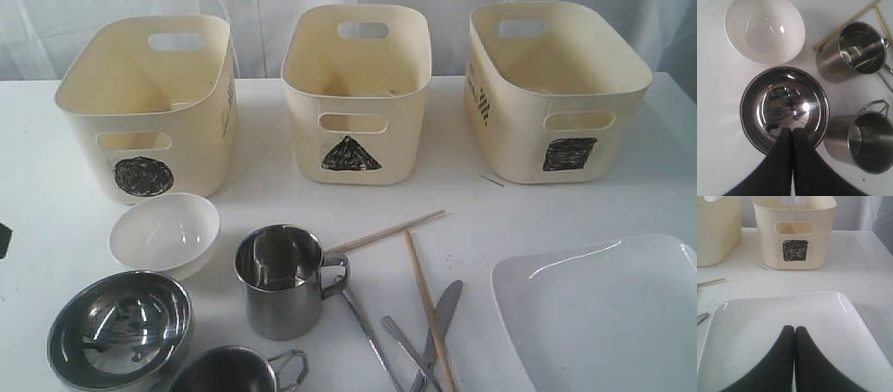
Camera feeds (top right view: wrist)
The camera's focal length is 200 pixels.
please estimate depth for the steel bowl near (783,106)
Roughly 10.6 inches.
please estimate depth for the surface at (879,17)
Roughly 16.7 inches.
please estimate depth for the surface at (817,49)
Roughly 14.3 inches.
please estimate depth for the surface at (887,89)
Roughly 15.6 inches.
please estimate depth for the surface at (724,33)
Roughly 12.2 inches.
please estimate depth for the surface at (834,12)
Roughly 15.3 inches.
